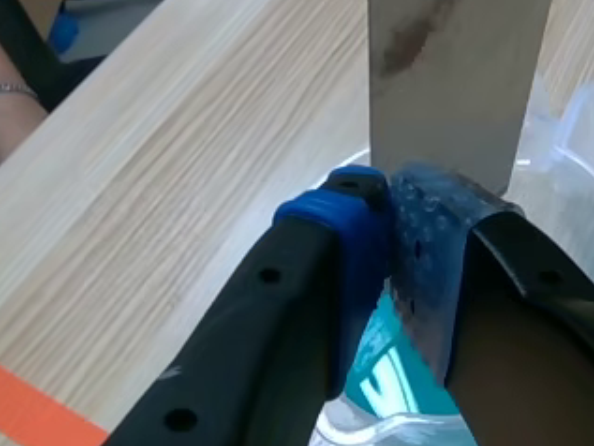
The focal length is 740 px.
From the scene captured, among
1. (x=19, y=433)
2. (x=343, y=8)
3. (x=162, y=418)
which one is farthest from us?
(x=343, y=8)

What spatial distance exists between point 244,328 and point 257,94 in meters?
0.32

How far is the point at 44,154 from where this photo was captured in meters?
0.40

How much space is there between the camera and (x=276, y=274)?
90 mm

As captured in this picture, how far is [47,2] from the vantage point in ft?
3.98

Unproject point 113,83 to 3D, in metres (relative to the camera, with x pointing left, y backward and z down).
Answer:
(0.105, -0.422, -0.080)

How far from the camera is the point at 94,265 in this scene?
1.117ft

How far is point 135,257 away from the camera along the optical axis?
1.104ft

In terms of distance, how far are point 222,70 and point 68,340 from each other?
0.17 metres

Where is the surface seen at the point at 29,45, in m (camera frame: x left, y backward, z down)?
(0.424, -1.165, -0.281)

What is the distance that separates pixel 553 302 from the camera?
0.246ft

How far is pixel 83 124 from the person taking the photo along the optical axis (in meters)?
0.41

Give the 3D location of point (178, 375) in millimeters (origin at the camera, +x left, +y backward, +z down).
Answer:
(11, -70, 14)

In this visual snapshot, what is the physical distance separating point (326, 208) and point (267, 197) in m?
0.23

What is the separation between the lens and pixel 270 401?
74 millimetres

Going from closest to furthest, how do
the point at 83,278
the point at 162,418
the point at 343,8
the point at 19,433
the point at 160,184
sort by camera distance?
the point at 162,418 < the point at 19,433 < the point at 83,278 < the point at 160,184 < the point at 343,8

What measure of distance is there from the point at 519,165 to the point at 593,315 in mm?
150

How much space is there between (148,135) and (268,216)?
9.5 cm

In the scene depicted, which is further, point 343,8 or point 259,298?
point 343,8

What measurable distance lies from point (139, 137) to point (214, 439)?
33.9cm

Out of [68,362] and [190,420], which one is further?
[68,362]

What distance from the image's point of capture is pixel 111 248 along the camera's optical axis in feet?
1.13

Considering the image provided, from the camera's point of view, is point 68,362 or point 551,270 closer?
point 551,270
